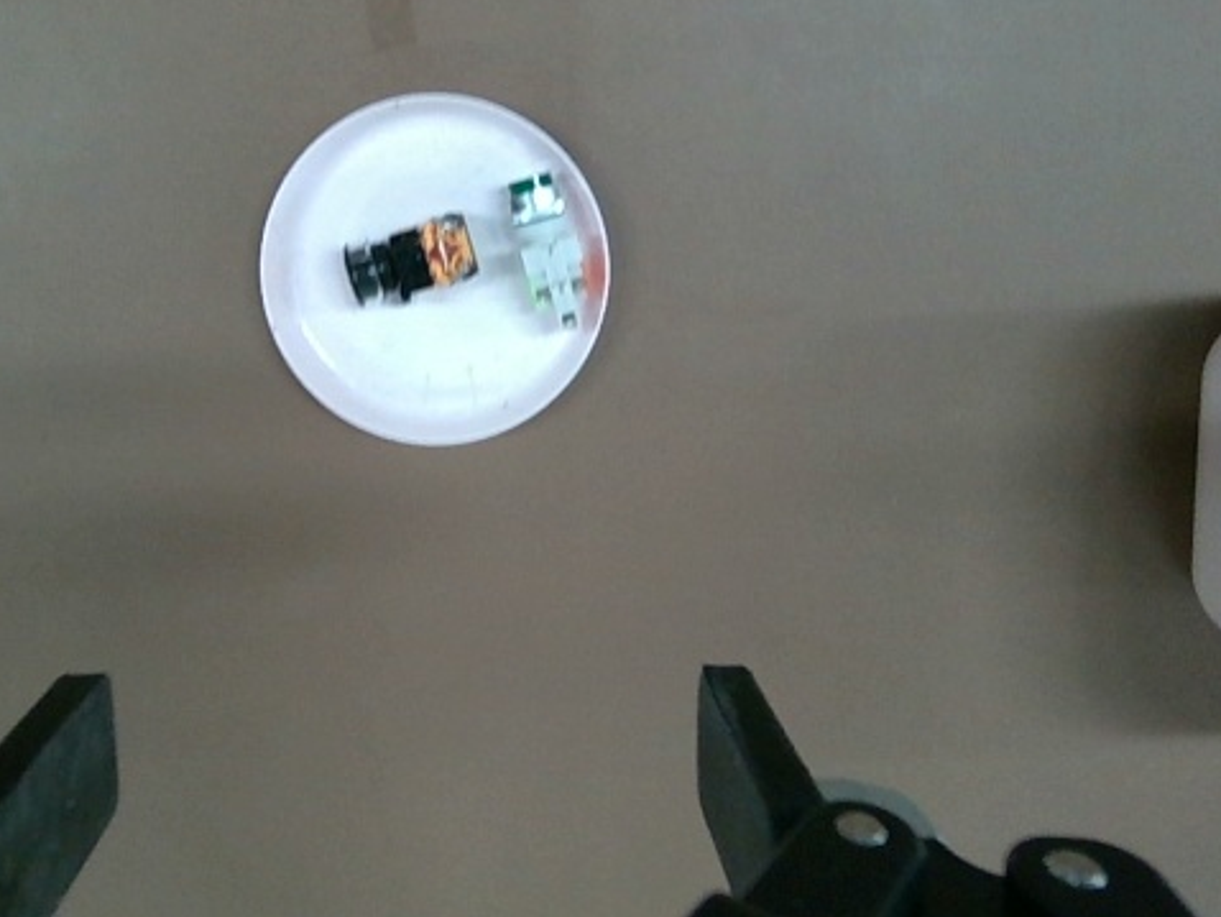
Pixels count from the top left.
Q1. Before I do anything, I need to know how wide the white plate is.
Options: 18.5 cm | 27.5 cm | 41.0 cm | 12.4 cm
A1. 18.5 cm

